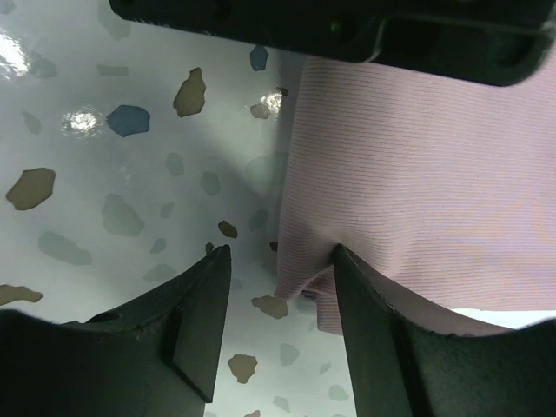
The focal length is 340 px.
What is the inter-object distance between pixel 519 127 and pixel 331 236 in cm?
10.5

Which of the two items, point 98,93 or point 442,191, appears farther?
point 442,191

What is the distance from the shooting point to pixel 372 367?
8.5 cm

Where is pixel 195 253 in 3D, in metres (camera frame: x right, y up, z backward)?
(-0.040, -0.018, -0.155)

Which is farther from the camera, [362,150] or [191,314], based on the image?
[362,150]

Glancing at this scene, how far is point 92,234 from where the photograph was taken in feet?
0.46

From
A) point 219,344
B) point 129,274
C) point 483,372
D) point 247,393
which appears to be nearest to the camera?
point 483,372

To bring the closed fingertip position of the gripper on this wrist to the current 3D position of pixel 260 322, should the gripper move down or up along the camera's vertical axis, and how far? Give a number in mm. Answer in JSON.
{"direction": "down", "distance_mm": 38}

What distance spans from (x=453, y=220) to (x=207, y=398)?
0.13m

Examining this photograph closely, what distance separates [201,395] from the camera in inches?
3.78

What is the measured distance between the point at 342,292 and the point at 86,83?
122 mm

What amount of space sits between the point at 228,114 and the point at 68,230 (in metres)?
0.08

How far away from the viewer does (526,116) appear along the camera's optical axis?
158 millimetres

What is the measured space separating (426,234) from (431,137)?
0.144ft

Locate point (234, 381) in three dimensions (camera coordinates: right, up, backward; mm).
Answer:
(-27, -90, -182)

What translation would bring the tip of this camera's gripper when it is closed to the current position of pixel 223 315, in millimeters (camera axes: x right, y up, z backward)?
(-21, -20, 22)

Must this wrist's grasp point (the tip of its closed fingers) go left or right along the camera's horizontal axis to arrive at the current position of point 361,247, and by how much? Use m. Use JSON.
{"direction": "right", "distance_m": 0.034}

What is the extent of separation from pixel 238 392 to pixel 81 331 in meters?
0.17

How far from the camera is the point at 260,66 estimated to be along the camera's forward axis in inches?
5.42

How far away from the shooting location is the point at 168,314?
74mm

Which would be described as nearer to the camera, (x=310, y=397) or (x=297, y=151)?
(x=297, y=151)

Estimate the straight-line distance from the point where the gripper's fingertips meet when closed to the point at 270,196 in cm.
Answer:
2.7

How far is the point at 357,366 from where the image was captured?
0.336 ft

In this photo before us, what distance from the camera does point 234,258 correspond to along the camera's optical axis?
0.16m

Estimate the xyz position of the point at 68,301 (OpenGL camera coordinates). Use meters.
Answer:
(-0.094, -0.038, -0.147)

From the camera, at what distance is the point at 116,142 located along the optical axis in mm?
133

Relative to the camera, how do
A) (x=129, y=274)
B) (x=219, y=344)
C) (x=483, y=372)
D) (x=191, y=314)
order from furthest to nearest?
(x=129, y=274), (x=219, y=344), (x=191, y=314), (x=483, y=372)
